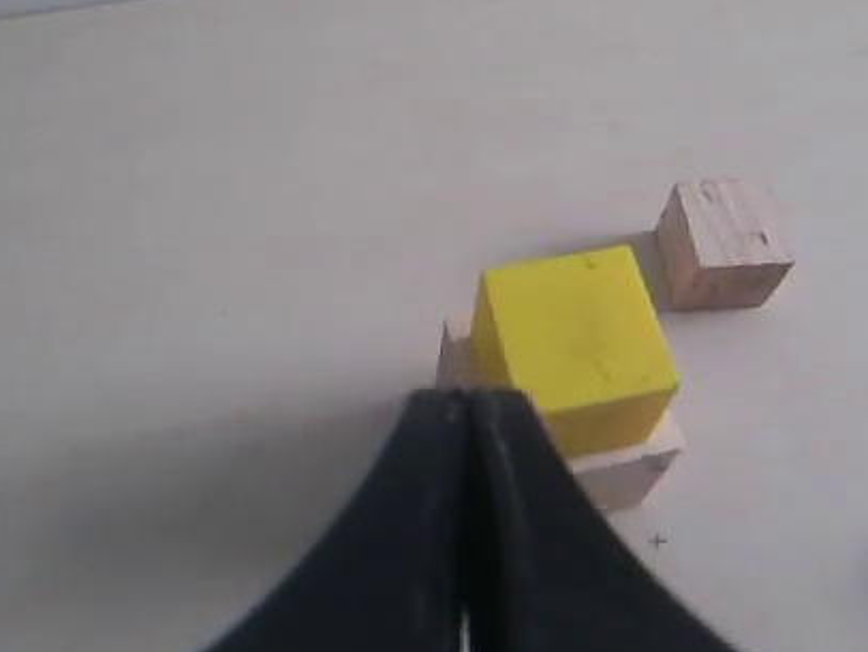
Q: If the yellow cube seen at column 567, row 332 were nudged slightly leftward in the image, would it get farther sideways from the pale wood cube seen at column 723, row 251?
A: yes
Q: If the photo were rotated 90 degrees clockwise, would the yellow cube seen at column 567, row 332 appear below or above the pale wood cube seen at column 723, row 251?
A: above
